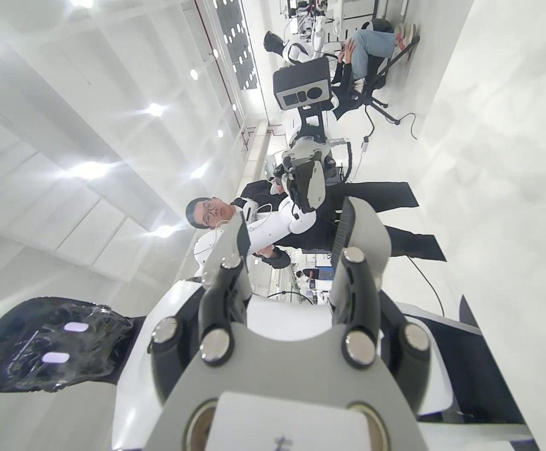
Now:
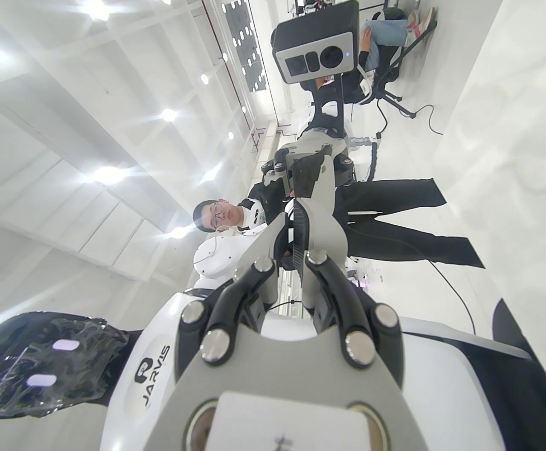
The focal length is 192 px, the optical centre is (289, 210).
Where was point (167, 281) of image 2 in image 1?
[151, 281]
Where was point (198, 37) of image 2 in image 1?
[188, 31]
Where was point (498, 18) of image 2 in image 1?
[456, 53]
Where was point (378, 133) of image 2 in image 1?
[365, 137]
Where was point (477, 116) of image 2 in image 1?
[440, 131]
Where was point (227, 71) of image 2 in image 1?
[217, 68]
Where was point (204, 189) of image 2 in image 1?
[192, 187]
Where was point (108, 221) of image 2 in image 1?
[88, 218]
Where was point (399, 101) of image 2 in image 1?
[385, 107]
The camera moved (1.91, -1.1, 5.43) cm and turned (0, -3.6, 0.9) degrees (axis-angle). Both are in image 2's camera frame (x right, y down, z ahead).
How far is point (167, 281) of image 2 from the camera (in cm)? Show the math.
In image 1: (151, 281)
Lens distortion: small
Corrected for the turn = (151, 281) rotated by (0, 3.6, -0.9) degrees = (170, 280)
Parallax in x = 170 - 167 = 3 px, too small to triangulate
Depth by eye ≈ 388.4 cm
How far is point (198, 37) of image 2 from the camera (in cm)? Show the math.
In image 1: (188, 31)
Lens distortion: small
Corrected for the turn = (188, 31) rotated by (0, 3.6, -0.9) degrees = (200, 38)
Parallax in x = 200 - 198 = 2 px, too small to triangulate
Depth by eye ≈ 463.1 cm
